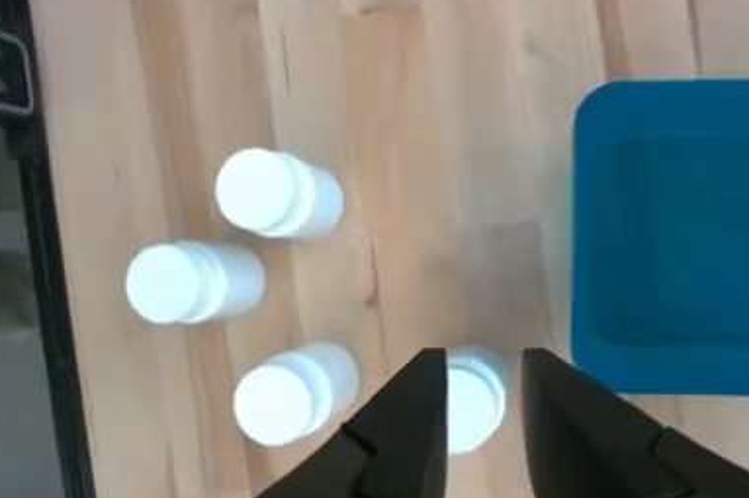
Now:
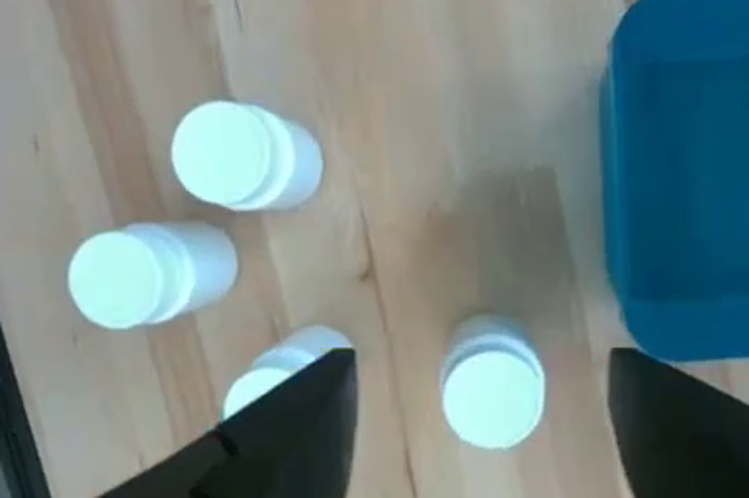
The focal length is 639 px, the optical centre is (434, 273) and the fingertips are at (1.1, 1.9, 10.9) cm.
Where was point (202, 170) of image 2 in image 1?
[238, 202]
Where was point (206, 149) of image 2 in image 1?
[243, 185]
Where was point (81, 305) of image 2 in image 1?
[133, 301]
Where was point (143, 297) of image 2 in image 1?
[183, 300]
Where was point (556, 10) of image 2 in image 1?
[550, 93]
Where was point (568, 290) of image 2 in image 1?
[544, 329]
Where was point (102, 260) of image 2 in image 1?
[153, 267]
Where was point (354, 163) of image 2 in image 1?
[370, 206]
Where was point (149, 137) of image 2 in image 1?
[205, 172]
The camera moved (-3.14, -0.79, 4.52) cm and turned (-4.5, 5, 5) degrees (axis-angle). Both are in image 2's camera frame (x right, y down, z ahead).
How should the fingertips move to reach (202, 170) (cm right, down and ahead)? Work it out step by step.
In image 1: (238, 202)
Lens distortion: small
With the camera's turn undone = (238, 202) rotated by (4.5, -5, -5) degrees = (165, 168)
Parallax in x = 165 - 202 = -37 px
Pixels from centre = 165 - 434 = -269 px
Depth = (focal length * move right - pixels from centre * move ahead) / parallax = (639 * (-3.14) - (-269) * 4.52) / (-37) = (-2006.46 - (-1215.88)) / (-37) = -790.58 / (-37) = 21.4 cm
Right of the camera = (x - centre x) * depth / focal length = (202 - 434) * 21.4 / 639 = -7.8 cm
Down from the camera = (y - centre y) * depth / focal length = (170 - 273) * 21.4 / 639 = -3.4 cm
From the fingertips = (right, down, depth) - fingertips = (-7.8, -3.4, 21.4) - (1.1, 1.9, 10.9) = (-8.9, -5.3, 10.5) cm
Is that point where the fingertips would close? no
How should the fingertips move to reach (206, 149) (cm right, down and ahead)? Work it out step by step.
In image 1: (243, 185)
Lens distortion: small
With the camera's turn undone = (243, 185) rotated by (4.5, -5, -5) degrees = (168, 150)
Parallax in x = 168 - 206 = -38 px
Pixels from centre = 168 - 434 = -266 px
Depth = (focal length * move right - pixels from centre * move ahead) / parallax = (639 * (-3.14) - (-266) * 4.52) / (-38) = (-2006.46 - (-1202.32)) / (-38) = -804.14 / (-38) = 21.2 cm
Right of the camera = (x - centre x) * depth / focal length = (206 - 434) * 21.2 / 639 = -7.6 cm
Down from the camera = (y - centre y) * depth / focal length = (149 - 273) * 21.2 / 639 = -4.1 cm
From the fingertips = (right, down, depth) - fingertips = (-7.6, -4.1, 21.2) - (1.1, 1.9, 10.9) = (-8.7, -6.0, 10.3) cm
Is that point where the fingertips would close? no
